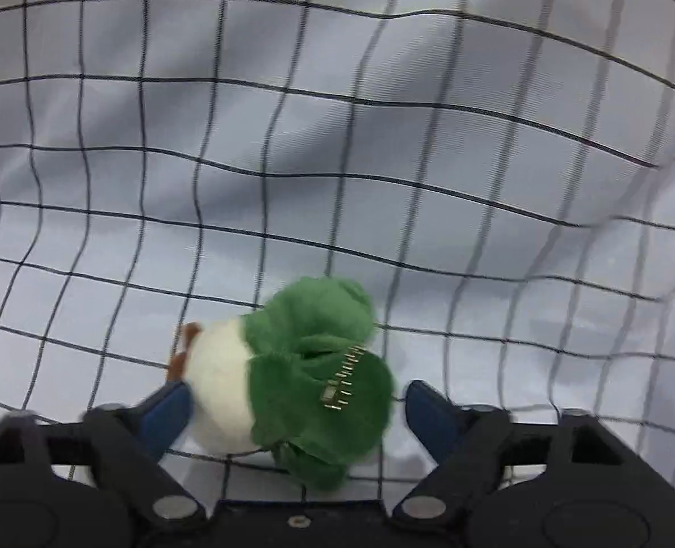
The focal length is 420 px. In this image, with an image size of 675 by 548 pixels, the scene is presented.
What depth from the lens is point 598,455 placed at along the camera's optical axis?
0.07 metres

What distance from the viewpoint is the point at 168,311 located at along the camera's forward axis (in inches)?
7.16

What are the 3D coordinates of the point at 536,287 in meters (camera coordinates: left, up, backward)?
(-0.100, -0.006, -0.197)

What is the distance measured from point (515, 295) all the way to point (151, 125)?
0.627ft

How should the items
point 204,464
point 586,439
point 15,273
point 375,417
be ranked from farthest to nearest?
point 15,273
point 204,464
point 375,417
point 586,439

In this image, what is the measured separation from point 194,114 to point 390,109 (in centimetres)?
8.1

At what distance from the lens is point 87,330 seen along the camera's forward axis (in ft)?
0.55

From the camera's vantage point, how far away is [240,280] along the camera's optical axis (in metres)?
0.20

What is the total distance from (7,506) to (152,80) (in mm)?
167

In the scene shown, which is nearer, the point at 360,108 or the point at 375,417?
the point at 375,417

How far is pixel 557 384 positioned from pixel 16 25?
0.32 metres

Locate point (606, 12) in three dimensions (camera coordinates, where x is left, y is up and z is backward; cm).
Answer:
(-10.4, 9.8, -11.3)

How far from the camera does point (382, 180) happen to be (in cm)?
17.3

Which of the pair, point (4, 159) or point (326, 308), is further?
point (4, 159)

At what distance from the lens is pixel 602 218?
0.17 metres

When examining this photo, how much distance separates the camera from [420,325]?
0.676 feet

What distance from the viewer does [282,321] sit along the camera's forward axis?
130mm

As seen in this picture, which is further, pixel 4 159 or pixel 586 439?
pixel 4 159

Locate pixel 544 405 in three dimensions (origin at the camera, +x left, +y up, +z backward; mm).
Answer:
(-105, -65, -189)

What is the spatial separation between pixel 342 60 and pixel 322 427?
0.12 metres

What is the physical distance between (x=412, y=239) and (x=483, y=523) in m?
0.15

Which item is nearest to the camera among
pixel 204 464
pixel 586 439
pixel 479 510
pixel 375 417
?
pixel 479 510

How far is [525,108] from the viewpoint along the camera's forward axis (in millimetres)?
145
